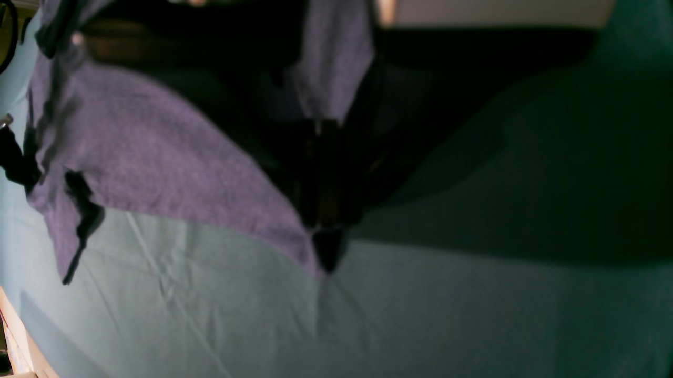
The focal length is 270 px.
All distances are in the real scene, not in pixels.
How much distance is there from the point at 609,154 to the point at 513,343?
7.9 cm

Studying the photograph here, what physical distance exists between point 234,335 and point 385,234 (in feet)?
0.454

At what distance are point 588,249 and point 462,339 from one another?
60 mm

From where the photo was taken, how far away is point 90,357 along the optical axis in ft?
1.136

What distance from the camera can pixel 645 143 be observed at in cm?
9.2

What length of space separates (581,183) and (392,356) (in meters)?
0.110

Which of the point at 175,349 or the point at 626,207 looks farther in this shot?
the point at 175,349

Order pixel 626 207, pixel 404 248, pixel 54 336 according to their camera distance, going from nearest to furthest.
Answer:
pixel 626 207
pixel 404 248
pixel 54 336

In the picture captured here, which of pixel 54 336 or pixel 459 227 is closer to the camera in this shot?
pixel 459 227

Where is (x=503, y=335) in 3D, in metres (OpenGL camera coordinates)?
(0.068, -0.059, -0.114)

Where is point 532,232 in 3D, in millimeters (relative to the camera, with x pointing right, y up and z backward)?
(76, -17, -109)

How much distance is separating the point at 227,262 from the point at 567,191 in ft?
0.665

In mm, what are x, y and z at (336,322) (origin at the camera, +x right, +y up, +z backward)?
(0, -76, -154)

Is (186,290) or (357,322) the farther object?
(186,290)

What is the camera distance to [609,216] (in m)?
0.098

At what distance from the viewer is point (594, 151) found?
10.0cm

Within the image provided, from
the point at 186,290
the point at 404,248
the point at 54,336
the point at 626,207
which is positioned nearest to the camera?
the point at 626,207

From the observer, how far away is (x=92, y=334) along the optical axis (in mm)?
338

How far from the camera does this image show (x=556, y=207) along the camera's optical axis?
106mm

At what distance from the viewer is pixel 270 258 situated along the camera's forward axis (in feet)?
0.588

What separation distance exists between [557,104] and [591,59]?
0.061 feet

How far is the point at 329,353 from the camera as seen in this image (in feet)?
0.514

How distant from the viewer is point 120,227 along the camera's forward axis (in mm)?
288
